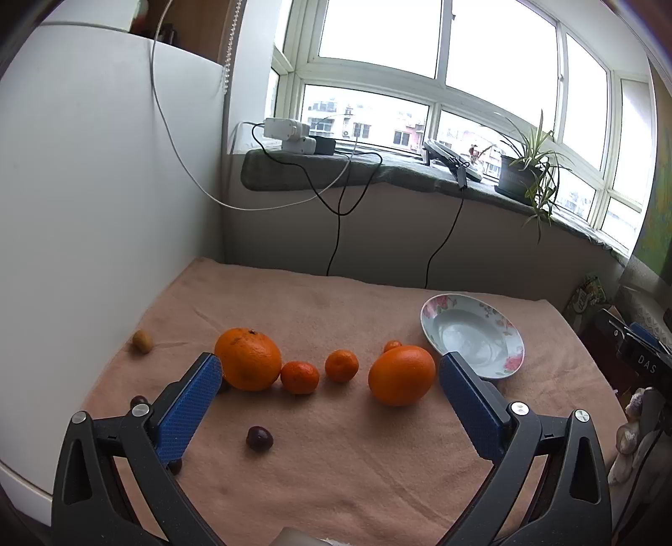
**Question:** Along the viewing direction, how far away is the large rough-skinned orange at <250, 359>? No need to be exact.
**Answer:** About 0.23 meters.

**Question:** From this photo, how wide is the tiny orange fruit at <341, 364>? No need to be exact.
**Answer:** I'd put it at 0.04 meters.

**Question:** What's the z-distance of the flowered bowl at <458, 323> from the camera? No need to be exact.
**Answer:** It's 0.38 meters away.

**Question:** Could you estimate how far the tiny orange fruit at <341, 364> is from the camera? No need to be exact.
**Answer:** Looks like 0.27 meters.

